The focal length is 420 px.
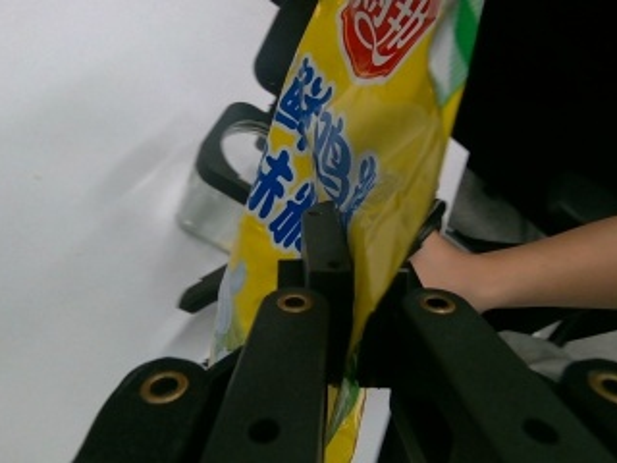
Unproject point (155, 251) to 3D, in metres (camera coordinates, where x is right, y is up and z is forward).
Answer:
(-0.112, -0.015, 0.303)

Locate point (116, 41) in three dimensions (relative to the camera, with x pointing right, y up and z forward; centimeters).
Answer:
(-17.8, 17.6, 38.1)

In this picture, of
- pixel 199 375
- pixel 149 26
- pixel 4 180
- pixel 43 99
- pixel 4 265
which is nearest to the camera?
pixel 199 375

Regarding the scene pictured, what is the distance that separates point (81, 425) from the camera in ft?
0.766

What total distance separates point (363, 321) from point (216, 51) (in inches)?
16.72

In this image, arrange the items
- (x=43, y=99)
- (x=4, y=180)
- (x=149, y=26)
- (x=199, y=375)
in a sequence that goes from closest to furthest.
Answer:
(x=199, y=375) < (x=4, y=180) < (x=43, y=99) < (x=149, y=26)

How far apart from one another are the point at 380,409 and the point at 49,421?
0.223 m

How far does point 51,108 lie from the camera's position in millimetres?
319

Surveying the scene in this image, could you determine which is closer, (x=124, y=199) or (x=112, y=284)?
(x=112, y=284)

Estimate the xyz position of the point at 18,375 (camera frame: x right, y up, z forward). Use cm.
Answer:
(-16.5, -8.2, 23.1)

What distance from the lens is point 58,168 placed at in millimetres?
299

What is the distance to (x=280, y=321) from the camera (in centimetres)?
7.0

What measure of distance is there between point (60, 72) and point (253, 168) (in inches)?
6.96

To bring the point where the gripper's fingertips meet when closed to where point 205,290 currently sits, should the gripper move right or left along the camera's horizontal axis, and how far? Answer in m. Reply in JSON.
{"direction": "left", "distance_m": 0.074}

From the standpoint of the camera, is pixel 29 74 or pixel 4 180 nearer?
pixel 4 180

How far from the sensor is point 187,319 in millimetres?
290

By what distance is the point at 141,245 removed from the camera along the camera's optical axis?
0.985 ft

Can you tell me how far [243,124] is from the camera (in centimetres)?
29.3

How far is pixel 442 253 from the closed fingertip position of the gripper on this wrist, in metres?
0.211

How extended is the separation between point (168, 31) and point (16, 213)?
9.64 inches

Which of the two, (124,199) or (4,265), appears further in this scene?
(124,199)

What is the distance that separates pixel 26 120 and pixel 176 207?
127 millimetres

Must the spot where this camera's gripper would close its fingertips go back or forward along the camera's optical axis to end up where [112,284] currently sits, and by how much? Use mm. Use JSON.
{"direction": "forward", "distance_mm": 166}

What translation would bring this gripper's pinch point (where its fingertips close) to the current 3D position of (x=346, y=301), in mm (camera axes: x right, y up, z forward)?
(1, -12, -27)

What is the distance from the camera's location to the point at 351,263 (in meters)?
0.087

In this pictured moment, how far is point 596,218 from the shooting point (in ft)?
1.439

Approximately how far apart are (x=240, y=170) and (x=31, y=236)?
0.558ft
